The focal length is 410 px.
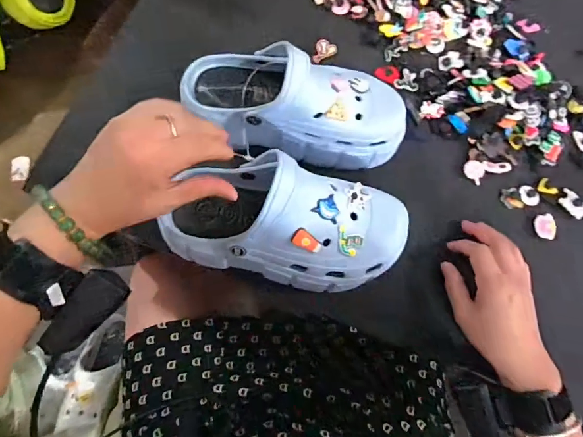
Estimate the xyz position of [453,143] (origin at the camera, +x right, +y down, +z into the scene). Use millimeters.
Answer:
(199, -93, 515)

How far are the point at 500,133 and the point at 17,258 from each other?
523 millimetres

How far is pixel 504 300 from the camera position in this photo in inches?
16.04

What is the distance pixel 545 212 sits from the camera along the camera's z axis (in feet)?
1.62

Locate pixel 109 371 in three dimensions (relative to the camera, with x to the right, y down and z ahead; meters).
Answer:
(-0.311, 0.261, 0.683)

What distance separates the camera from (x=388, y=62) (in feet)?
1.79

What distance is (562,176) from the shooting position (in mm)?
511

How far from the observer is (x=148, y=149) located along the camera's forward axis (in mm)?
300

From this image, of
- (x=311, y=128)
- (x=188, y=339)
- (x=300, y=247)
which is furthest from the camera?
(x=188, y=339)

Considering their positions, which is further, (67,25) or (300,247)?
(67,25)

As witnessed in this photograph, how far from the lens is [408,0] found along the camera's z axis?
22.34 inches

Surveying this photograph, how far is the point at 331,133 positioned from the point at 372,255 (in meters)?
0.14

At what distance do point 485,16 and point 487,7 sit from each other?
2.1cm

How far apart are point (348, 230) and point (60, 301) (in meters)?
0.25

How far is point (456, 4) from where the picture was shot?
0.58 metres

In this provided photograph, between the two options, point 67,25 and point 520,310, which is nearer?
point 520,310

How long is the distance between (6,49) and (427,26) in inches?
24.10

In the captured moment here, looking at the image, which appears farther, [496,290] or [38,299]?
[496,290]

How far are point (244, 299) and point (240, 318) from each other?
0.099 feet

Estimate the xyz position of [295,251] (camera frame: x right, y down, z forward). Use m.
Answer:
(0.003, 0.031, 0.385)

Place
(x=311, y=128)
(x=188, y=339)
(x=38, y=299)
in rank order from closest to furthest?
(x=38, y=299) → (x=311, y=128) → (x=188, y=339)

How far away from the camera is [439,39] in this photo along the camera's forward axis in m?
0.55

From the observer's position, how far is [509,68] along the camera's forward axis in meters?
0.52
